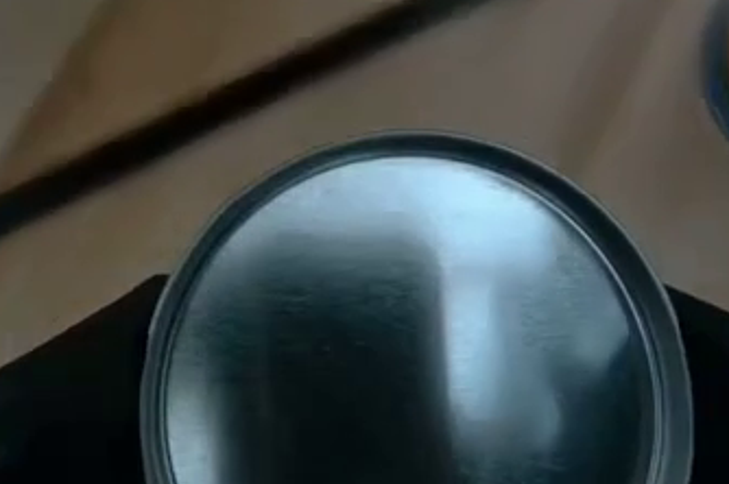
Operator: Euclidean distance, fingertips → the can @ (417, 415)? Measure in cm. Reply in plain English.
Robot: Around 3.0 cm to the can @ (417, 415).
